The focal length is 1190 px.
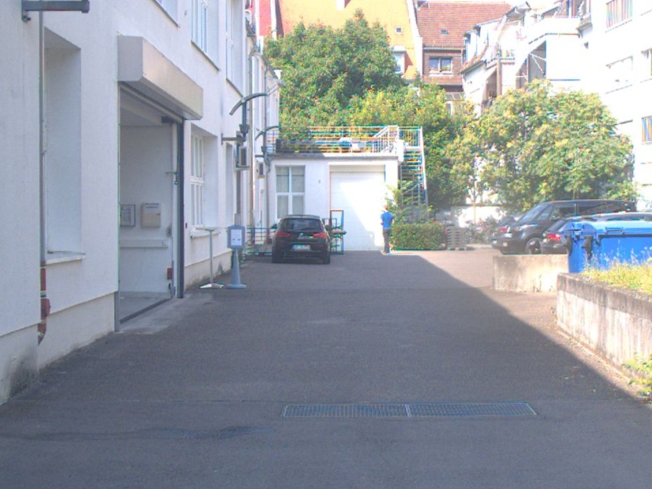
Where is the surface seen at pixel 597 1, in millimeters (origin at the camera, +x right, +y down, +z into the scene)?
(14562, -12350, 62932)

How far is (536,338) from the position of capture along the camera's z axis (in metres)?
14.5

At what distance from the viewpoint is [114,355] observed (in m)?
13.3

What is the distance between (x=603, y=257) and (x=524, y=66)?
62.6 meters

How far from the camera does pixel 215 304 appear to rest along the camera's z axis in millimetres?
20938

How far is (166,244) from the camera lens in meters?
22.1

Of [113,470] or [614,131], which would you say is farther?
[614,131]

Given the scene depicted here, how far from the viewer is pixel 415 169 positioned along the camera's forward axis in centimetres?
6238

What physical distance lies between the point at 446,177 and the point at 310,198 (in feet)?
42.6

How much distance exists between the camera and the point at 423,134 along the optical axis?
2466 inches

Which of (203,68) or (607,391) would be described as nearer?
(607,391)

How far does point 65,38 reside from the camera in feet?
42.2

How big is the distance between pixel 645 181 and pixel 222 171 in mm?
31276

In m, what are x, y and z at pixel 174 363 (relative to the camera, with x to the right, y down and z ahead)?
(-1.61, 1.21, 12.73)

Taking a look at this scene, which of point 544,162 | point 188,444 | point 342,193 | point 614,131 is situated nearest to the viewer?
point 188,444

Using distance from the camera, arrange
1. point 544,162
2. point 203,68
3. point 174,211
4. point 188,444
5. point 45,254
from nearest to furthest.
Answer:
1. point 188,444
2. point 45,254
3. point 174,211
4. point 203,68
5. point 544,162

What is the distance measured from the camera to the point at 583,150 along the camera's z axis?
55470 millimetres

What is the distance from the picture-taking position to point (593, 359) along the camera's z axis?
12500 mm

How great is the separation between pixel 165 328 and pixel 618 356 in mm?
6931

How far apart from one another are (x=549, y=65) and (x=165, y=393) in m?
57.5

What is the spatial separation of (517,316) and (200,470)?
433 inches

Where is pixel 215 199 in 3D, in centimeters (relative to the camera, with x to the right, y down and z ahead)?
(-259, -101, 2798)
